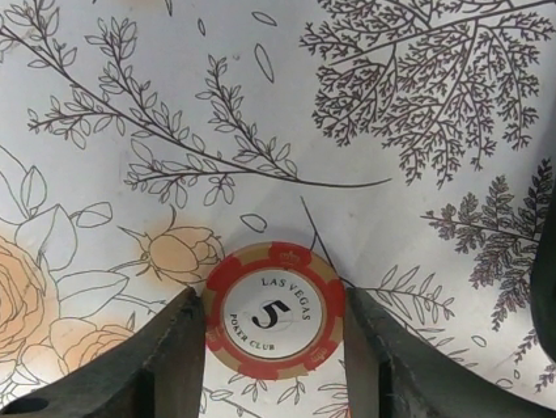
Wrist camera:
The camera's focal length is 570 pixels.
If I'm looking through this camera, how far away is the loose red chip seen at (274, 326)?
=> 6.0in
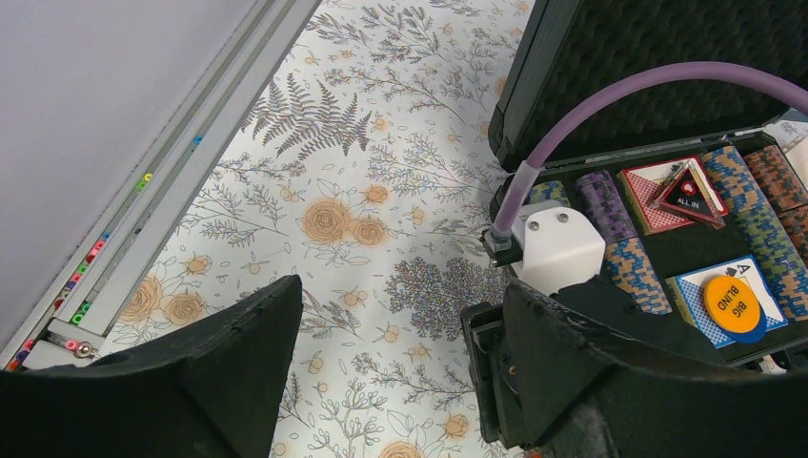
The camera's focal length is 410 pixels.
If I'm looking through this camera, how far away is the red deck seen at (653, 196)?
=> 15.1in
